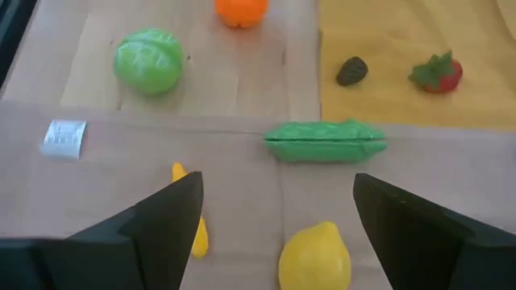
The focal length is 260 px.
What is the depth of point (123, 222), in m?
0.065
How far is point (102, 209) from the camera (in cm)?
18.3
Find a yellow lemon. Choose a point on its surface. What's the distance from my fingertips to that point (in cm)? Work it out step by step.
Where the fingertips would meet: pixel (281, 188), depth ≈ 10.9 cm
Yellow lemon: pixel (314, 257), depth ≈ 15.5 cm
Ahead = object depth − fingertip depth = 15.5 − 10.9 = 4.6 cm
Right of the fingertips ≈ 2.4 cm
Down from the fingertips ≈ 4.9 cm
Total distance = √(ahead² + right² + down²) = √(4.6² + 2.4² + 4.9²) = 7.1 cm
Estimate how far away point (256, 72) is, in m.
0.240
